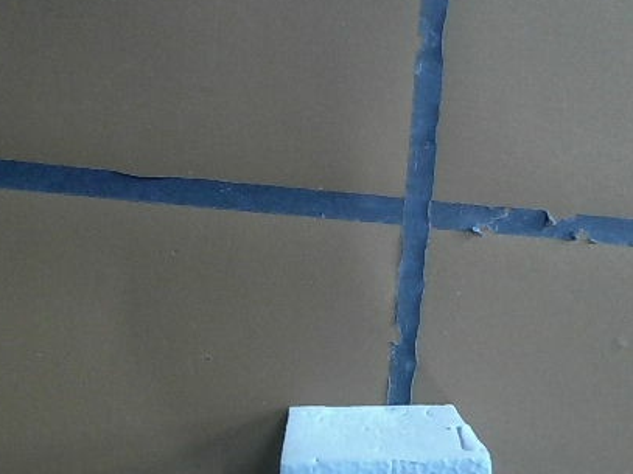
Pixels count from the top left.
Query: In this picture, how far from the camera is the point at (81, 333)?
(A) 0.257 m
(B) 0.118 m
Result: (A)
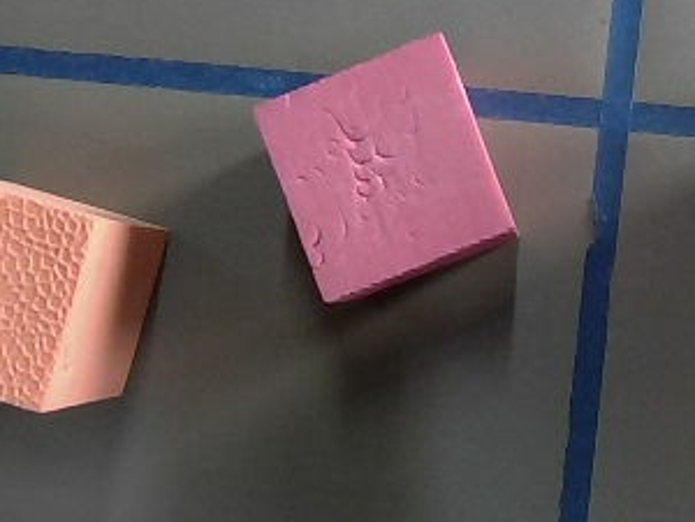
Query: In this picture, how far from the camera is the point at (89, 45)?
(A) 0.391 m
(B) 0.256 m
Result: (A)
